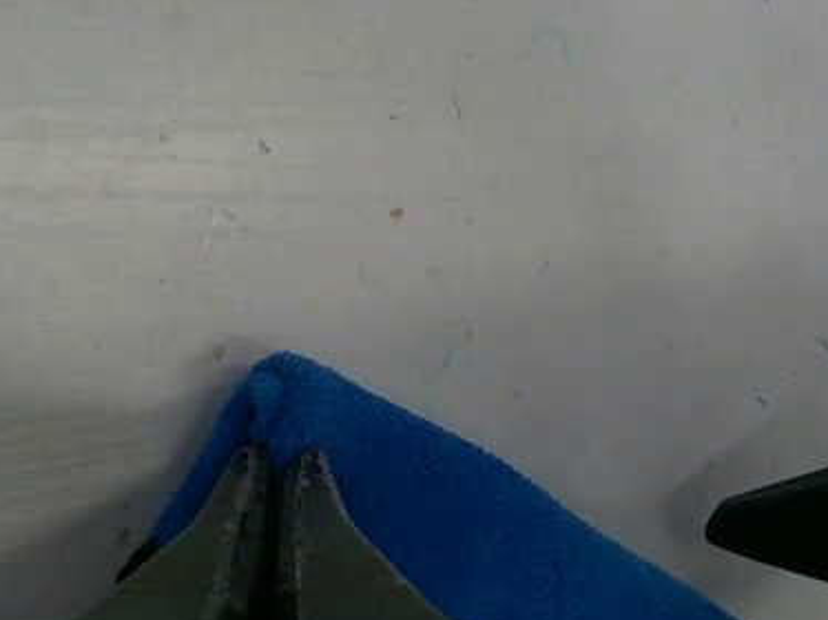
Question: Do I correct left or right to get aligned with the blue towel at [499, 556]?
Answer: right

